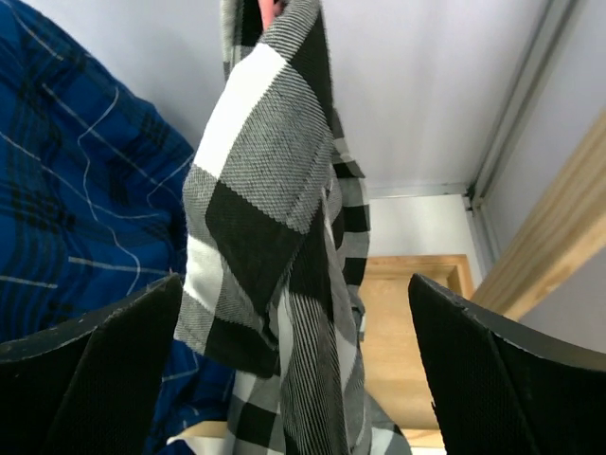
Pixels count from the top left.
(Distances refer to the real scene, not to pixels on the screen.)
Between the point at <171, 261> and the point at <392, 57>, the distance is 35.8 centimetres.
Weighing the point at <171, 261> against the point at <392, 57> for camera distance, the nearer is the point at <171, 261>.
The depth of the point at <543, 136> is 45.8 centimetres.
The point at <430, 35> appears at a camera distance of 43.7 centimetres.
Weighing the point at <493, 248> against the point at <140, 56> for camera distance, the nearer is the point at <140, 56>.
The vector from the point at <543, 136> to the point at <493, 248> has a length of 19.9 centimetres.
